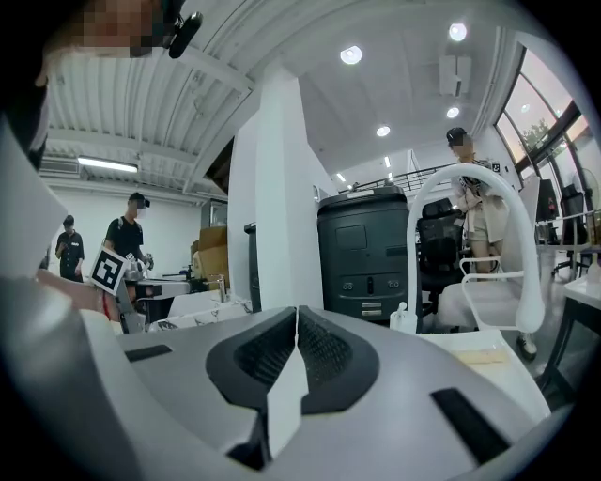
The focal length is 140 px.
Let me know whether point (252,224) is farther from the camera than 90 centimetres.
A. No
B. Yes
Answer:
B. Yes
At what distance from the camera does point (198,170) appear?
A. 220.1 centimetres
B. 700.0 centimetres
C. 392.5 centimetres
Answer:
A. 220.1 centimetres
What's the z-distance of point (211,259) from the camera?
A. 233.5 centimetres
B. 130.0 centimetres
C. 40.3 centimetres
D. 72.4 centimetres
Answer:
B. 130.0 centimetres
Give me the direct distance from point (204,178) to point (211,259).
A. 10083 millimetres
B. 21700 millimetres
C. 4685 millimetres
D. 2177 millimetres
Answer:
D. 2177 millimetres
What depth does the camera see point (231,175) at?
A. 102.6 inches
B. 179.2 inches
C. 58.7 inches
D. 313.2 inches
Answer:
C. 58.7 inches
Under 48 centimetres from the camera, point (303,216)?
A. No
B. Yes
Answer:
A. No
